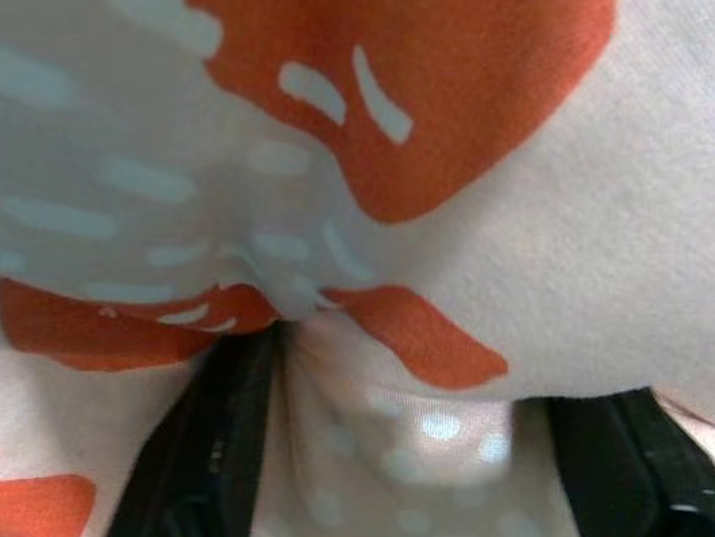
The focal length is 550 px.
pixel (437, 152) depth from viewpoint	5.1 cm
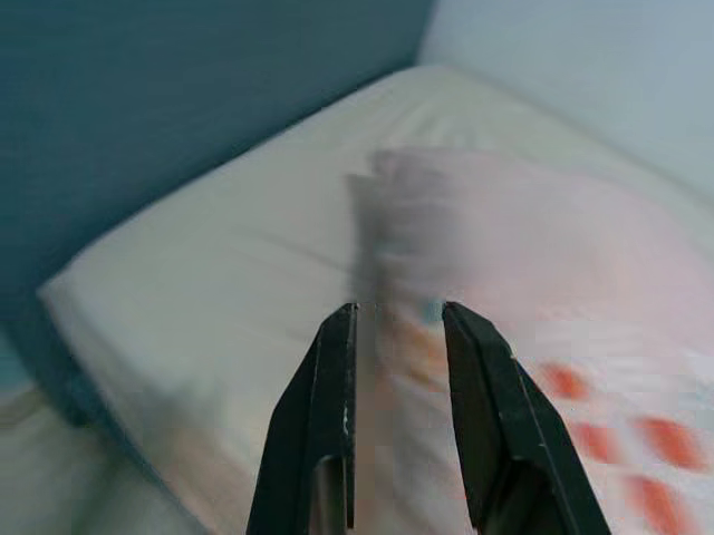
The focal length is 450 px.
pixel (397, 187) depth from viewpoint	49.5 cm
